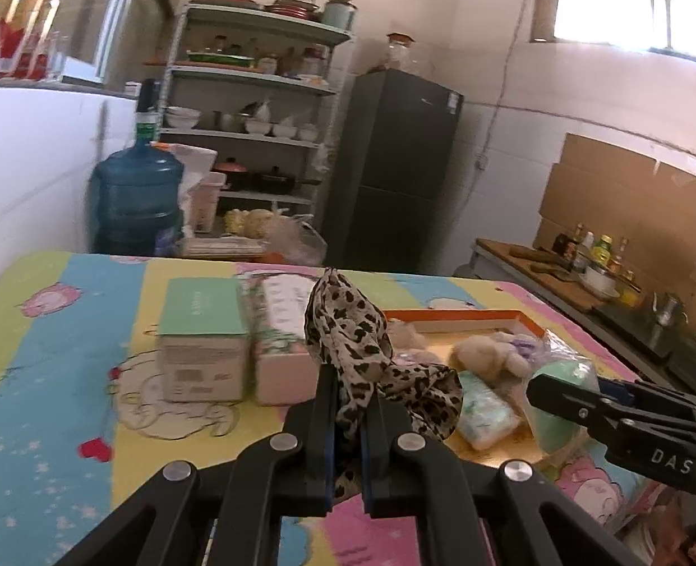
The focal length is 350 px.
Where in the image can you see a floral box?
(279,335)

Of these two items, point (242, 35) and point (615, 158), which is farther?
point (242, 35)

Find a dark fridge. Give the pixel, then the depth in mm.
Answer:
(397, 162), 1894 mm

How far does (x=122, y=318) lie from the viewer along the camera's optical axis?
303mm

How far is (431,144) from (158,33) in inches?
72.32

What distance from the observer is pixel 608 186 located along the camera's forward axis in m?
1.198

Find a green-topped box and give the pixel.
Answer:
[203,335]

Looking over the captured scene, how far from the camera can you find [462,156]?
209.1cm

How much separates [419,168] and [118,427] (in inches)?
79.30

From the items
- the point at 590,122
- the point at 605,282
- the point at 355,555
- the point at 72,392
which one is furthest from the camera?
the point at 590,122

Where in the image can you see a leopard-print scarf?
(352, 341)

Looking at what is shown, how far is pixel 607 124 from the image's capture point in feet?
3.852

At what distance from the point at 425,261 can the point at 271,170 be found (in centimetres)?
122.8

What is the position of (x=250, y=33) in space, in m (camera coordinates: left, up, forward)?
(0.604, 1.543, 1.658)

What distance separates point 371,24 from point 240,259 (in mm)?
2014

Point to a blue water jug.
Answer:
(136, 196)

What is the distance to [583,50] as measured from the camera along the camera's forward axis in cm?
119.6

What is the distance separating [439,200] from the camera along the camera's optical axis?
2.300m

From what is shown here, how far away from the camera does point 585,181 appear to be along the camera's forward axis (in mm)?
1307

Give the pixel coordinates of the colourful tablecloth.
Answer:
[44,370]

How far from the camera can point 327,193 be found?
224.9 cm

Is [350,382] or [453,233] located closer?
[350,382]

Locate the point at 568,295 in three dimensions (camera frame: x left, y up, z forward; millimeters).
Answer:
(-707, -40, 941)
